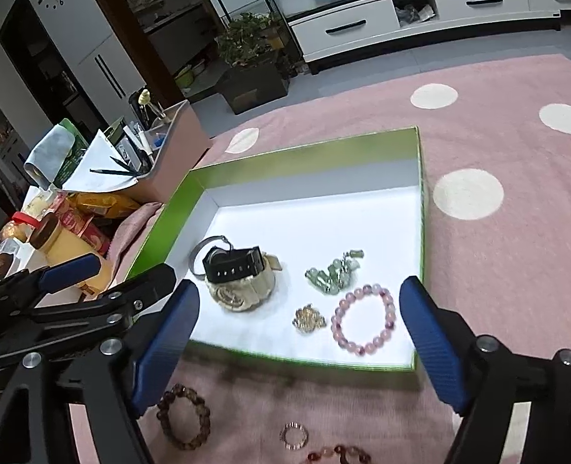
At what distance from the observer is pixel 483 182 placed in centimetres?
26.3

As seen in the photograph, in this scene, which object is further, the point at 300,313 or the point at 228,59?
the point at 228,59

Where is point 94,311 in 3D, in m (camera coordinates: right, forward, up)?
(-0.085, 0.117, -0.037)

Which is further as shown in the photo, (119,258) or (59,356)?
(119,258)

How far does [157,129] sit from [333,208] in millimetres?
387

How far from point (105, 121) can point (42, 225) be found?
10.007 ft

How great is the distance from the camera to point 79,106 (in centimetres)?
320.8

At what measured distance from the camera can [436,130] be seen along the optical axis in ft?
1.11

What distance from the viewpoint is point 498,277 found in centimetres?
20.4

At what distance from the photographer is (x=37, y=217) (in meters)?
0.54

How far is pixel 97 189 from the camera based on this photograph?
431 mm

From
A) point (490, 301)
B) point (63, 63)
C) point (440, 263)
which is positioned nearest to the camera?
point (490, 301)

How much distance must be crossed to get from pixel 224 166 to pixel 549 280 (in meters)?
0.35

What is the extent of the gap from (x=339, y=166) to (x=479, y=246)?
0.16 metres

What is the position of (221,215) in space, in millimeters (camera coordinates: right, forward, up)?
(-85, 409, 21)

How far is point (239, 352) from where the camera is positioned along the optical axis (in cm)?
18.6

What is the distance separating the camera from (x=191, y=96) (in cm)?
265.3

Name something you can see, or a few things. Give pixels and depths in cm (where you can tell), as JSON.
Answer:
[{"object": "dotted pink cloth", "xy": [534, 276], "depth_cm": 18.8}, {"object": "small ring", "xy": [284, 433]}, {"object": "pink bead bracelet", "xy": [337, 321]}]
